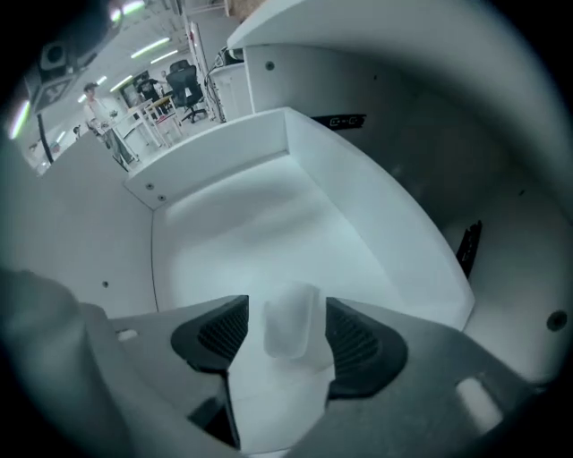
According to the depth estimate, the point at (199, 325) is 6 centimeters from the camera.
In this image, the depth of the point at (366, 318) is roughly 6 centimeters.
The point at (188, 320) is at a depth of 6 centimeters.
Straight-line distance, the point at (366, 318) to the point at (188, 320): 10 centimeters.
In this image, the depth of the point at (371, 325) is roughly 5 centimeters.
